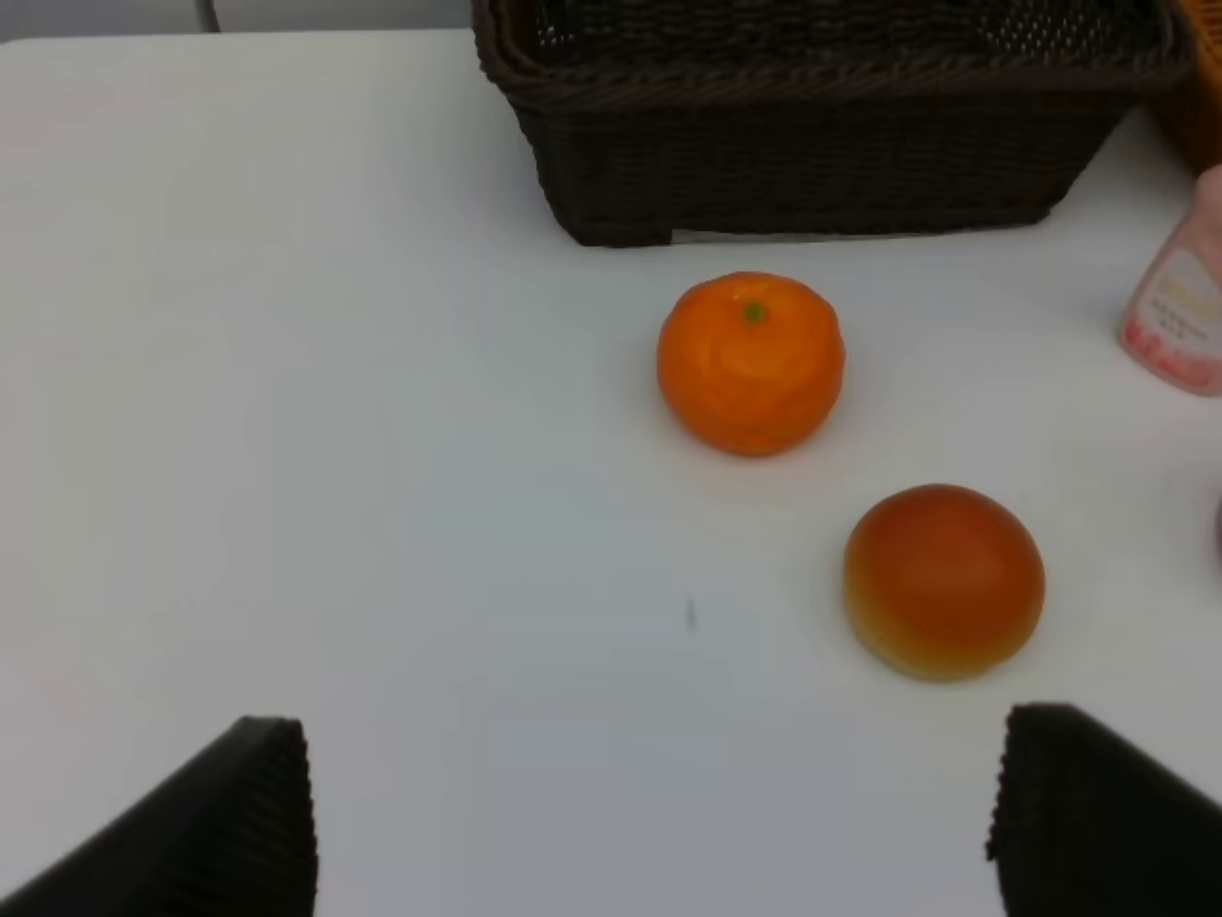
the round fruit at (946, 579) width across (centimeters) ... 6
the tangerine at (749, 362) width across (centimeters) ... 7
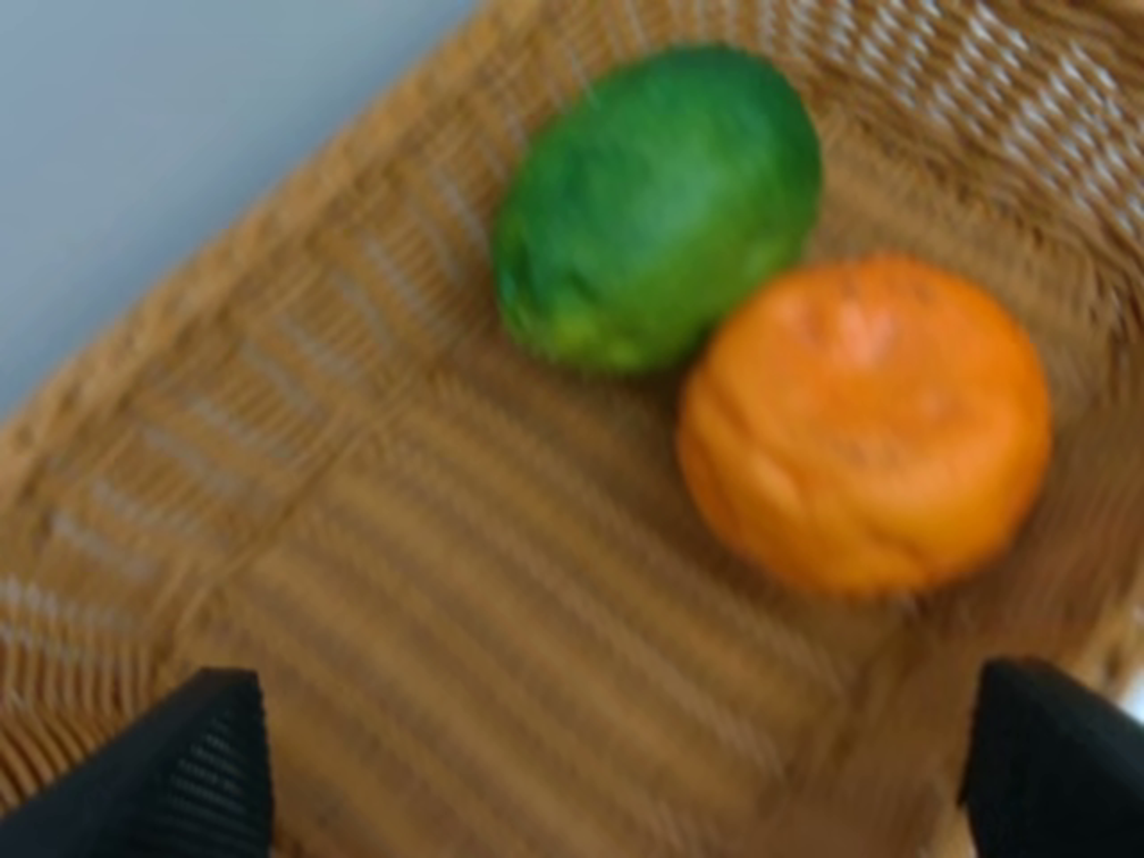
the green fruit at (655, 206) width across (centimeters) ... 6
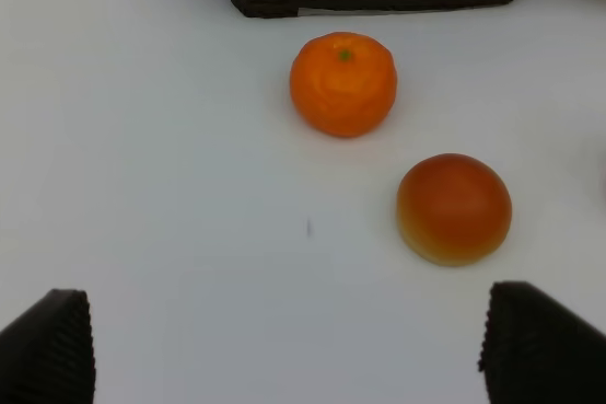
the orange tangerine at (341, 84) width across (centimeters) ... 7
